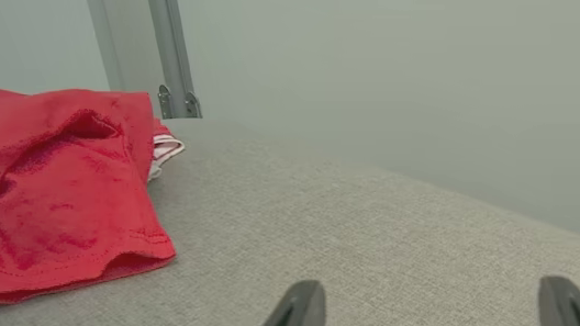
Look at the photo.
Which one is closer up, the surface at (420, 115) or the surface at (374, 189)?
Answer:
The surface at (374, 189).
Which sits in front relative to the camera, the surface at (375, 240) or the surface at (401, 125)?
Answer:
The surface at (375, 240).
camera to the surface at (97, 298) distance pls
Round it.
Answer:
Approximately 30 cm.
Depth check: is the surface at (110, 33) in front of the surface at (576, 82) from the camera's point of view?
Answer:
No.
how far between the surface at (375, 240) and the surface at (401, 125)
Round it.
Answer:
Approximately 42 cm.
